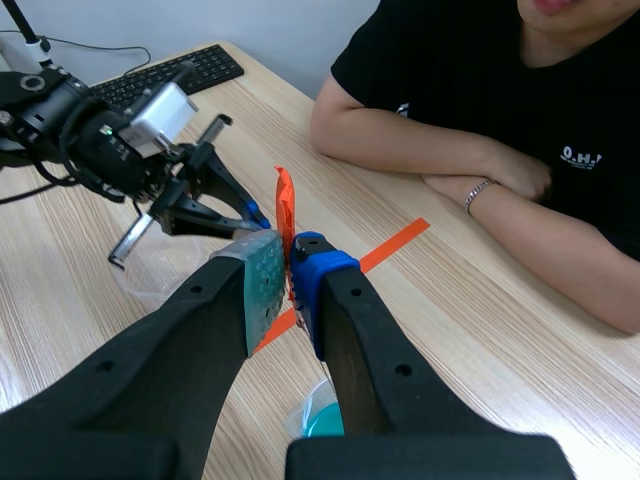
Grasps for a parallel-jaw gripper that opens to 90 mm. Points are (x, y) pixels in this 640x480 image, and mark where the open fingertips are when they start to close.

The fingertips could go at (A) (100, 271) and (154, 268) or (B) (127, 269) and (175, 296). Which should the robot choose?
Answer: A

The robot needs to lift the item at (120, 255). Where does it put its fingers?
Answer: [[100, 288], [170, 222]]

